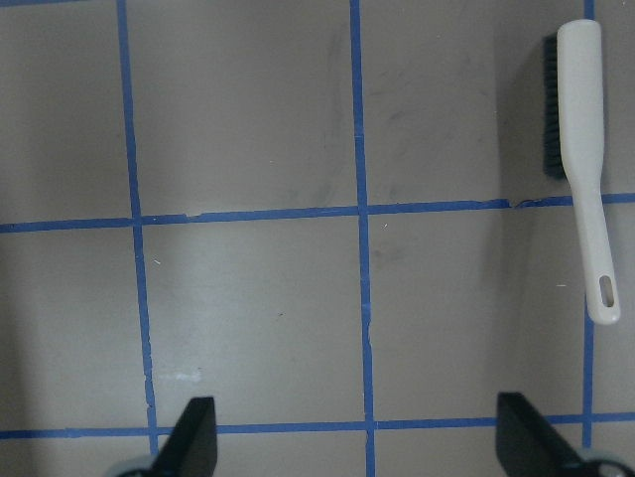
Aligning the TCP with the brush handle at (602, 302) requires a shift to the right.
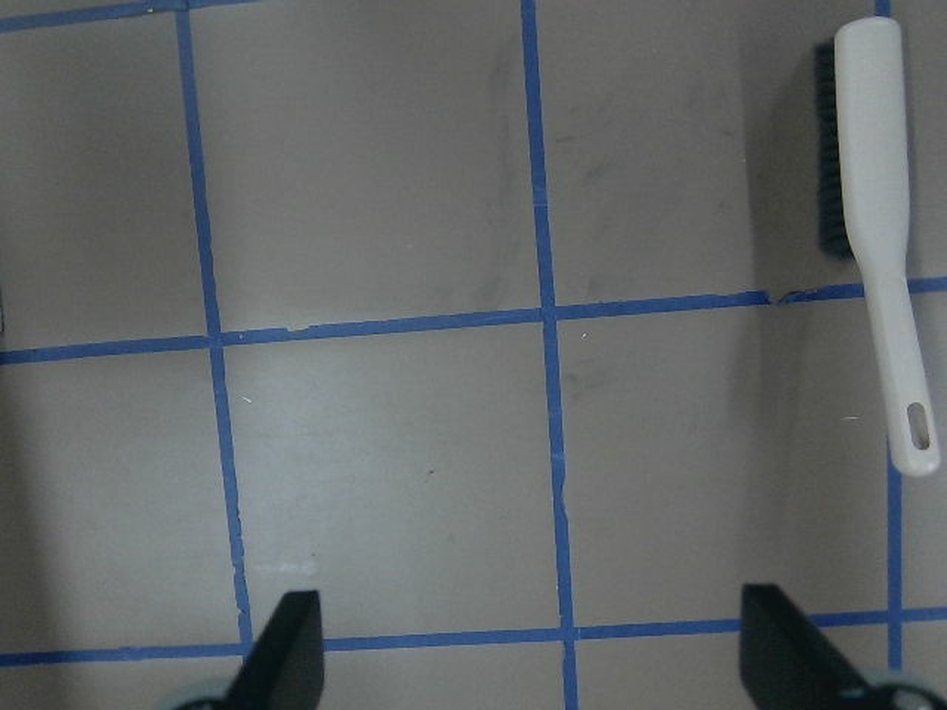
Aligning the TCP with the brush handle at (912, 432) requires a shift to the right.
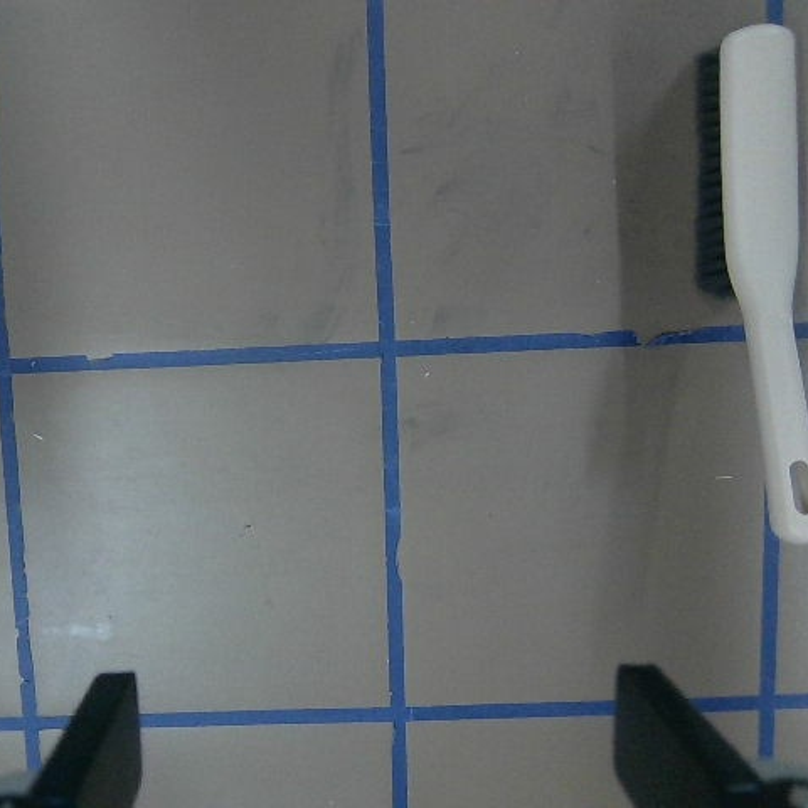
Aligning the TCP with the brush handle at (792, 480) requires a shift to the right.
